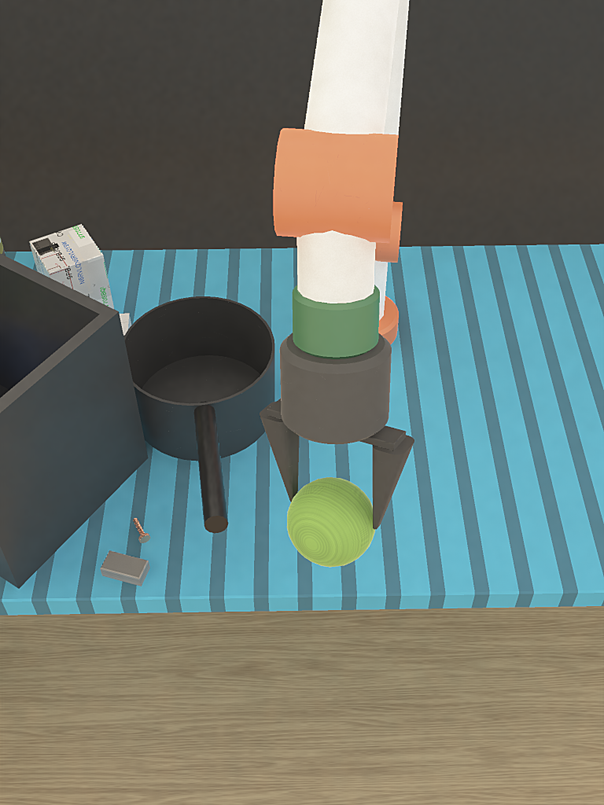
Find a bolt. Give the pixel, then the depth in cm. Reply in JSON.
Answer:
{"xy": [143, 535], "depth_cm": 96.5}

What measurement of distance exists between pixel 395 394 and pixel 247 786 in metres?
0.82

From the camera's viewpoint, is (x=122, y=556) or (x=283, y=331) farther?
(x=283, y=331)

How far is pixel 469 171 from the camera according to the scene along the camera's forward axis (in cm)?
145.3

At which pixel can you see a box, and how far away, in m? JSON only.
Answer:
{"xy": [73, 262], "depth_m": 1.129}

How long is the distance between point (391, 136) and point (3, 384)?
689 mm

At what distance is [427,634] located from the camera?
1.75m

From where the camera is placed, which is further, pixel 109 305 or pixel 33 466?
pixel 109 305

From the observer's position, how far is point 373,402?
0.64 m

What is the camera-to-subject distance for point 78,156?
142.3 cm

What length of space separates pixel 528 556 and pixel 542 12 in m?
0.76

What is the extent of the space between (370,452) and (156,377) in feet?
0.90

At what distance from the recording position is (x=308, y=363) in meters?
0.63

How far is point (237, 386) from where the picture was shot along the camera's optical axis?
3.659 ft

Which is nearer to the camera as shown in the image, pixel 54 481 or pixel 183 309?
pixel 54 481

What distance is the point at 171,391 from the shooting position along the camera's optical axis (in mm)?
1110

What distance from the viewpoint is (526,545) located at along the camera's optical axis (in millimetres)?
968

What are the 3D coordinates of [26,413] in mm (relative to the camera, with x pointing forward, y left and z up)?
(831, 243, -10)

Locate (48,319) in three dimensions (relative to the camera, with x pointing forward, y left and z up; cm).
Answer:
(94.7, 25.5, 8.4)
